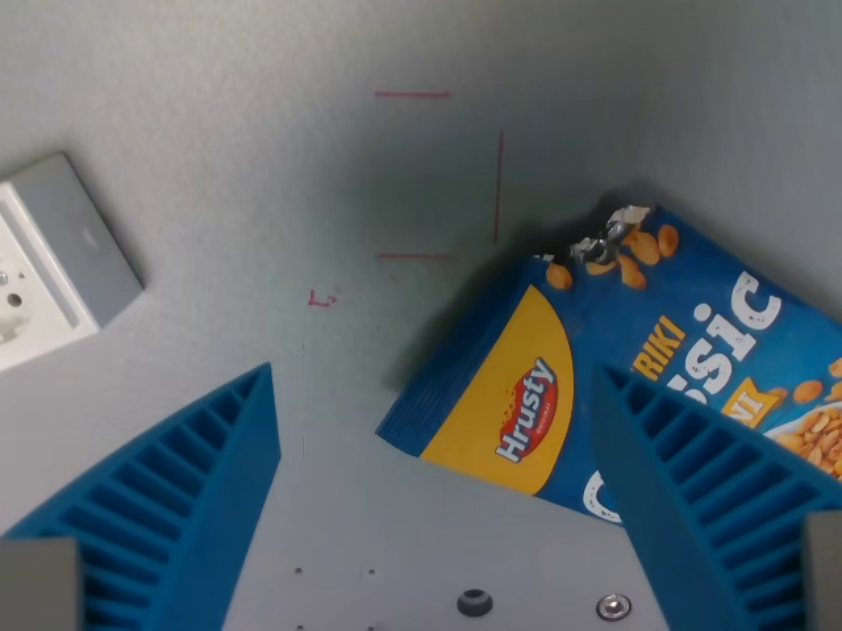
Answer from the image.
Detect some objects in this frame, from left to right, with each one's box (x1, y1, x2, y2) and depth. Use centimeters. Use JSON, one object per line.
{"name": "white power socket", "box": [0, 154, 142, 369], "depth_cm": 29.6}
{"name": "blue snack bag", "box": [378, 206, 842, 523], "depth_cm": 33.1}

